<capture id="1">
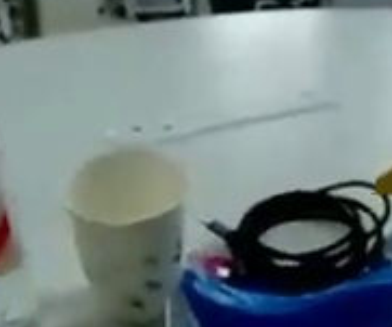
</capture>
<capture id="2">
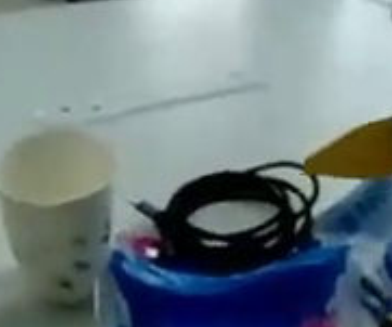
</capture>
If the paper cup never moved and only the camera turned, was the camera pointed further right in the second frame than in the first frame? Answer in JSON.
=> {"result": "yes"}
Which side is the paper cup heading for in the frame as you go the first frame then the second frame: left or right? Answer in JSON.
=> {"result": "left"}
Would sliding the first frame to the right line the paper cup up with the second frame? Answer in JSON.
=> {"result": "no"}
